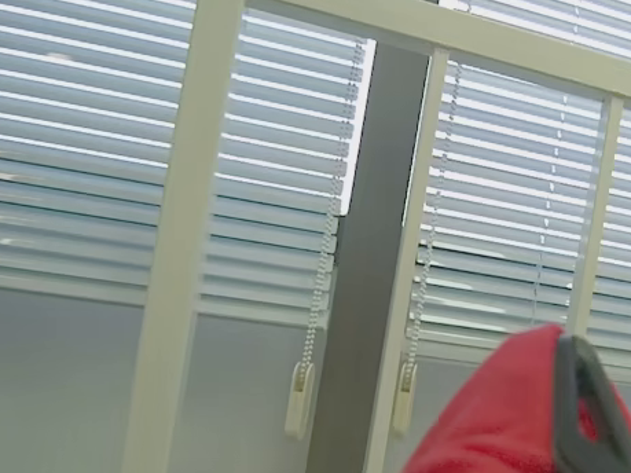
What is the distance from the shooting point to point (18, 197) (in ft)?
2.398

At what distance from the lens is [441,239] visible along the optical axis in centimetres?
72.2

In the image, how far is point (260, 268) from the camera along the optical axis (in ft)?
2.390

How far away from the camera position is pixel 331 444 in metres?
0.695

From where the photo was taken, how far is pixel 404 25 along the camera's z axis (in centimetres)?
55.3

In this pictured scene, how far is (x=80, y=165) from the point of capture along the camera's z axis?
73.0 centimetres

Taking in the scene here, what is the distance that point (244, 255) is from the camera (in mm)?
732

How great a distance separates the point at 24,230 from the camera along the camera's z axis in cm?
72.8
